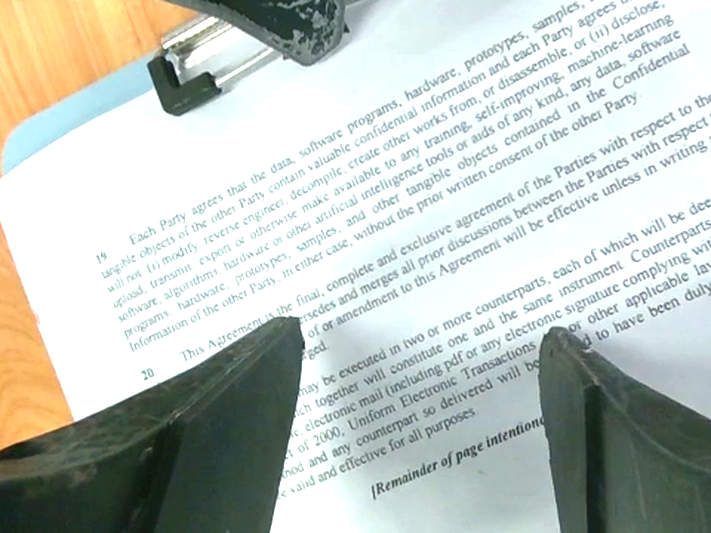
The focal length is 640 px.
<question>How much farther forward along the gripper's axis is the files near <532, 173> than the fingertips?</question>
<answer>1.3 inches</answer>
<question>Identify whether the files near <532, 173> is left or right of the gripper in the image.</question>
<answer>right</answer>
